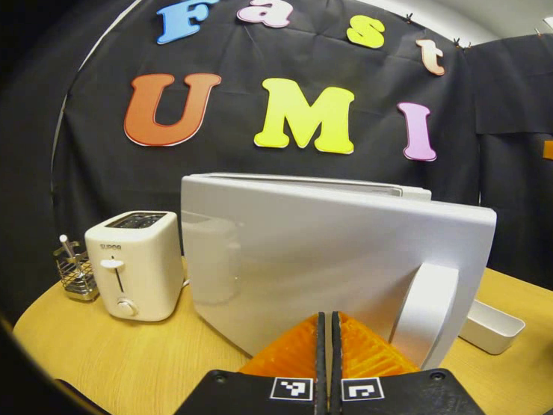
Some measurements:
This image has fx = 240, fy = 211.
farther from lens, point (247, 225) or point (468, 220) = Point (247, 225).
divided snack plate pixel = Not in this picture.
white toaster (x, y) = (134, 265)
